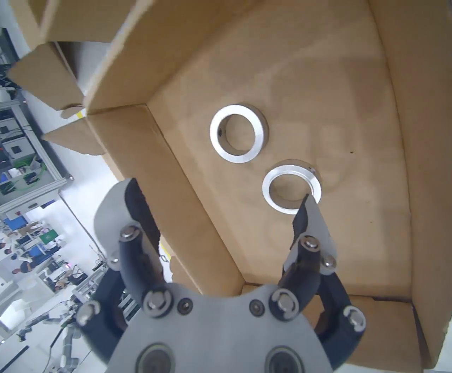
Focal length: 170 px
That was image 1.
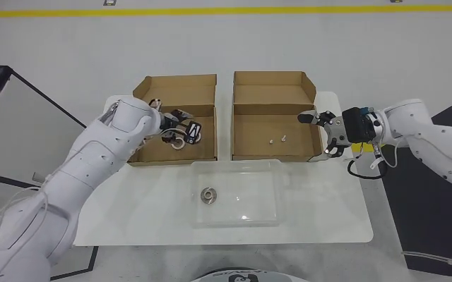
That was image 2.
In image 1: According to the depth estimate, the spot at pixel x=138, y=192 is 10 centimetres from the camera.
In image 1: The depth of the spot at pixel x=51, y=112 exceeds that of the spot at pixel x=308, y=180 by 166 centimetres.
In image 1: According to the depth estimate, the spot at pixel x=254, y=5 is 10 centimetres from the camera.
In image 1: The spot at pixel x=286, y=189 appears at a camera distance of 16 centimetres.
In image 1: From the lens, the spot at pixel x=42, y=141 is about 224 centimetres away.
